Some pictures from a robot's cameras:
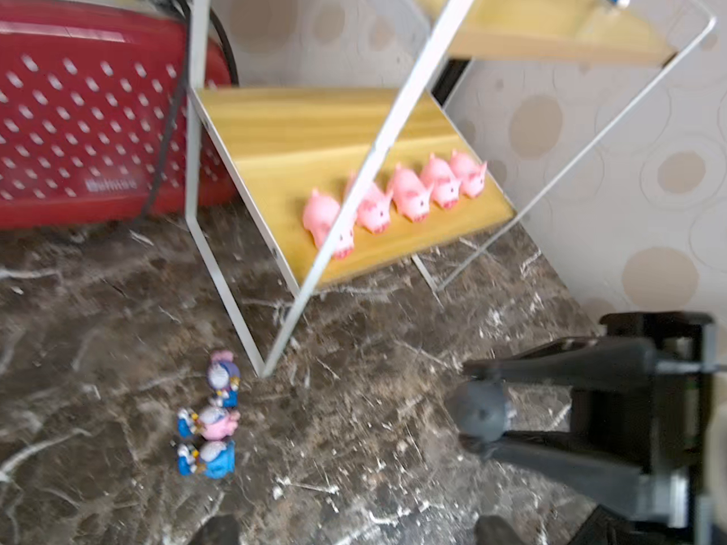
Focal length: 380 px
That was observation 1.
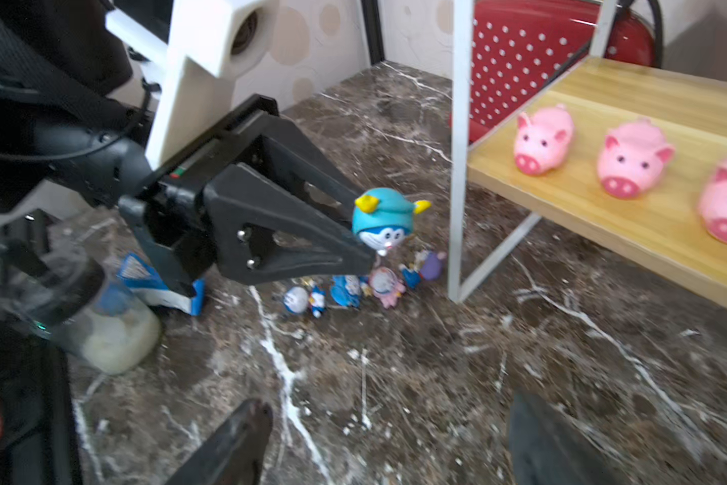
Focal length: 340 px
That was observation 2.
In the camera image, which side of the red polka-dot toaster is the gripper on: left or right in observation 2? Left
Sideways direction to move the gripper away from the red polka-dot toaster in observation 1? Right
